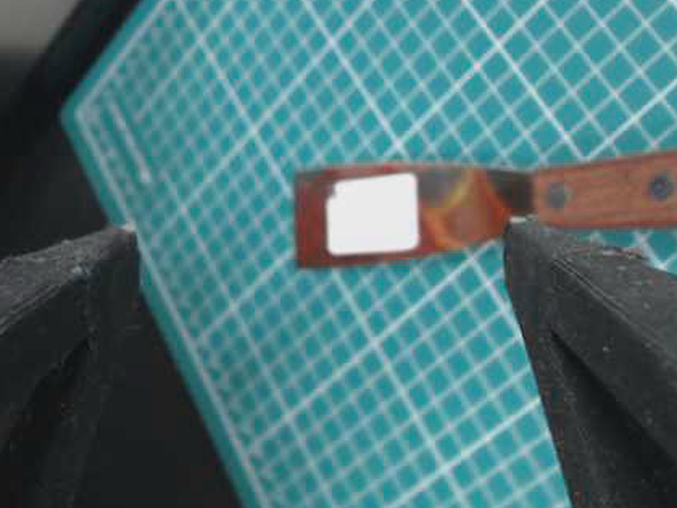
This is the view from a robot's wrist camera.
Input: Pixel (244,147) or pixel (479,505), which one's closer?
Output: pixel (479,505)
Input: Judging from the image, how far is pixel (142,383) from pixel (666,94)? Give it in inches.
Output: approx. 10.0 inches
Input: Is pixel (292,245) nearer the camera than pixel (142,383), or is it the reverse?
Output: pixel (292,245)
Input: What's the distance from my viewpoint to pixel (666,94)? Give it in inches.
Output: approx. 11.5 inches
